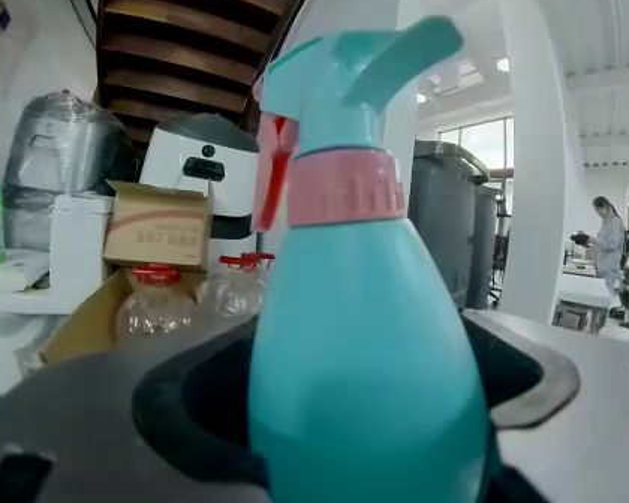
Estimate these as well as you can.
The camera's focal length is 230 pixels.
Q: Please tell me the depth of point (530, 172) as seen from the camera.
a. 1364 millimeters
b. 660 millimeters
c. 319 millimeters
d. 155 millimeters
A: b. 660 millimeters
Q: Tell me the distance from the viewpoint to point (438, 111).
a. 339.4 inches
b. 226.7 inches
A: b. 226.7 inches
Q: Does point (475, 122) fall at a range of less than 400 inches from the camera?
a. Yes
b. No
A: a. Yes
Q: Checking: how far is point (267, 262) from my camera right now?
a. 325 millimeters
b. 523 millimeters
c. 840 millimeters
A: c. 840 millimeters
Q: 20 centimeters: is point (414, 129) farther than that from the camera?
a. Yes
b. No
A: a. Yes
